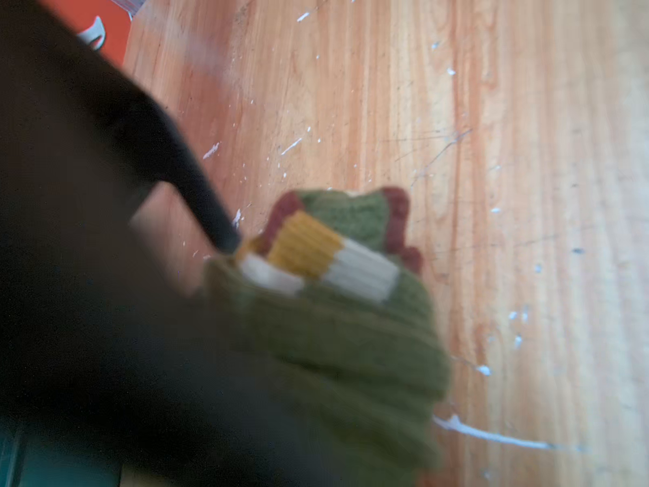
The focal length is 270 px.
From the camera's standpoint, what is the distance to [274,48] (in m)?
0.230

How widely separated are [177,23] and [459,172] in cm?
47.0

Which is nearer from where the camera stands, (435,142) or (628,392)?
(628,392)

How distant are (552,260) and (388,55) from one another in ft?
0.427

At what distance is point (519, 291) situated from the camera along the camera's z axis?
10.9 centimetres

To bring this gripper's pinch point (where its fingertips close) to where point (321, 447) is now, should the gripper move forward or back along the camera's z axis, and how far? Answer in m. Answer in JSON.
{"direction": "back", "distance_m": 0.031}

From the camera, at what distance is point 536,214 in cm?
10.9

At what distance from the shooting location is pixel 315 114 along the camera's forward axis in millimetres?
188

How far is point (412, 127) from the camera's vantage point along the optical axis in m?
0.144

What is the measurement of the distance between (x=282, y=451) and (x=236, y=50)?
0.319 m

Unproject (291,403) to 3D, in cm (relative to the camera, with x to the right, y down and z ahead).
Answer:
(-0.9, 4.0, 7.4)

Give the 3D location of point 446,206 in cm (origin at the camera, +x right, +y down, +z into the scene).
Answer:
(5.6, -1.6, 12.9)

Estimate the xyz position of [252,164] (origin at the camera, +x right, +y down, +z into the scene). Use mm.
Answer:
(-61, -62, 224)

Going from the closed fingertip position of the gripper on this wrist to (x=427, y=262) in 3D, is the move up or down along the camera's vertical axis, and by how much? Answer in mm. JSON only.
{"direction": "up", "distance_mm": 40}

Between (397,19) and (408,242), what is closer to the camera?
(408,242)

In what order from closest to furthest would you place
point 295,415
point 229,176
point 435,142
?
point 295,415
point 435,142
point 229,176

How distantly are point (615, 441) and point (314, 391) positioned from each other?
0.313 ft

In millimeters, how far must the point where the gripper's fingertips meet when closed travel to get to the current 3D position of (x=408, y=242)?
78

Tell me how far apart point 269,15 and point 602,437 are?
324 mm

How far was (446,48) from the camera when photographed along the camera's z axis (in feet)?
0.456

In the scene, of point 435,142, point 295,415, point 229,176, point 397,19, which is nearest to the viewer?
point 295,415

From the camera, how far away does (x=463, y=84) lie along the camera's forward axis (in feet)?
0.433

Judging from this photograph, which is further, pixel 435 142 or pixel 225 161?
pixel 225 161

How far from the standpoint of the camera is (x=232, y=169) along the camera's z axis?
0.241 meters

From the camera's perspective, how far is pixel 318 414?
0.246 ft

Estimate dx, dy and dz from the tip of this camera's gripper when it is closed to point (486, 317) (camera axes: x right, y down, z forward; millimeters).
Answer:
(70, -20, 19)
